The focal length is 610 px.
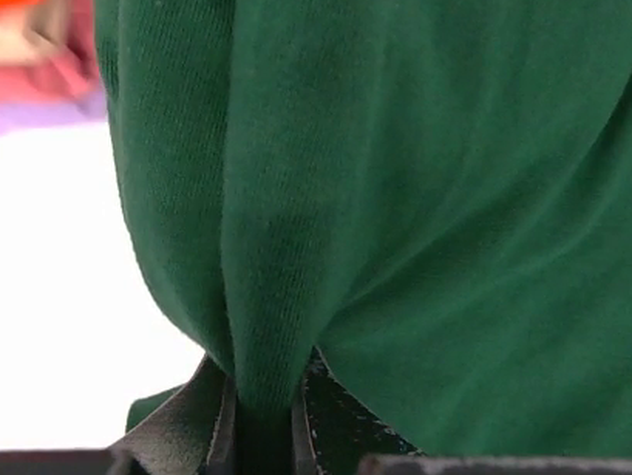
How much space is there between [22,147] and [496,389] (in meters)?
0.286

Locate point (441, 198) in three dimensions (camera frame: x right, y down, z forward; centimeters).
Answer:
(2.4, -0.7, 11.8)

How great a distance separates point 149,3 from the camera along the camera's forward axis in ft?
0.296

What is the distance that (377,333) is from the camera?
0.131 m

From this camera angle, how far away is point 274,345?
93 millimetres

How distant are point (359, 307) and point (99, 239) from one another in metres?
0.216

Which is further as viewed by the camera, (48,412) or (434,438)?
(48,412)

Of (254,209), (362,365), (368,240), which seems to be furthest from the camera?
(362,365)

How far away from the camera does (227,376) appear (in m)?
0.106

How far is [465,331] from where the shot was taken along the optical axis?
139 mm

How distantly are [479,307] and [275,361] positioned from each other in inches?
2.39

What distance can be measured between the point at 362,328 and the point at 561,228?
0.161 feet

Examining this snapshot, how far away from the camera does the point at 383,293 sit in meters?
0.126

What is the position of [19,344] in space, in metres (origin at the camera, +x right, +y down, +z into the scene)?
(-0.177, 0.063, 0.346)

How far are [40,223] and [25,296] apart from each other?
0.046 m

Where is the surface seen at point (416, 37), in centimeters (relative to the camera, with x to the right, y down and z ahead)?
(1.6, -3.2, 10.0)

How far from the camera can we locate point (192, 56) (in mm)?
92

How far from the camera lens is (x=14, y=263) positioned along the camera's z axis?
1.114ft

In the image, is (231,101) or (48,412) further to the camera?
(48,412)

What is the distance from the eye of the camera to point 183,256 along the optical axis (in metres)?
0.099

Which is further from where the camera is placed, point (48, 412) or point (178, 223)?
point (48, 412)

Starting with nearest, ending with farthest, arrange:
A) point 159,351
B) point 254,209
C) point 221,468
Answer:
point 221,468, point 254,209, point 159,351
